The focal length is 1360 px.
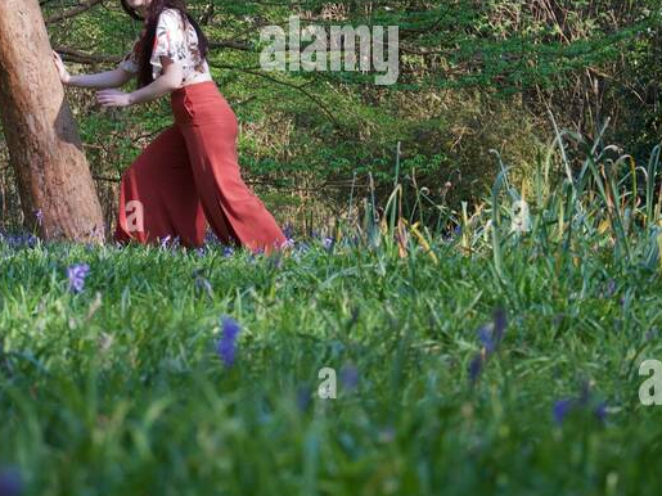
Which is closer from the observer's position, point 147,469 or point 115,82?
point 147,469

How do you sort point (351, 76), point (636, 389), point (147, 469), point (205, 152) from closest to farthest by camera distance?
point (147, 469) → point (636, 389) → point (205, 152) → point (351, 76)

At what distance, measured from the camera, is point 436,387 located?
2.69m

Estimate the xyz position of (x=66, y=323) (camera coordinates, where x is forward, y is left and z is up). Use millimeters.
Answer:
(3191, 617, -173)

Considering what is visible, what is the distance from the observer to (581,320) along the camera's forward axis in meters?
3.80

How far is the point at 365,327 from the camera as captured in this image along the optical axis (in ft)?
11.4

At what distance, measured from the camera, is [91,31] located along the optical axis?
1739 cm

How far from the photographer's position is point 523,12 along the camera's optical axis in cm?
1920

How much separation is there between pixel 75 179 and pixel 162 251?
340cm

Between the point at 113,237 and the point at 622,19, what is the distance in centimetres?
1203

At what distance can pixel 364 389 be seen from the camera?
267 centimetres

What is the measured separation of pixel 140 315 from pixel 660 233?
81.2 inches

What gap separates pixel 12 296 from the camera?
370cm

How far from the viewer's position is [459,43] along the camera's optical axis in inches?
691

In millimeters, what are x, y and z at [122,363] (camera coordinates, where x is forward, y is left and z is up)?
(2762, 419, -229)

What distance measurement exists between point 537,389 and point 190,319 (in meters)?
0.94

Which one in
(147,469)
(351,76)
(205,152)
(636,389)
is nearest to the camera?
(147,469)

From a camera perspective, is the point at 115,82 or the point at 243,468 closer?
the point at 243,468

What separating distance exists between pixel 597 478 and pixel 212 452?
0.56m

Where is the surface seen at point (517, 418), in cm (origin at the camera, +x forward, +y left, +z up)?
(238, -32, -29)

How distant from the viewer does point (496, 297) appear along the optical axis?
404 centimetres

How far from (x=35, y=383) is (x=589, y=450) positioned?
101 centimetres

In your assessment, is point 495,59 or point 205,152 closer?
point 205,152
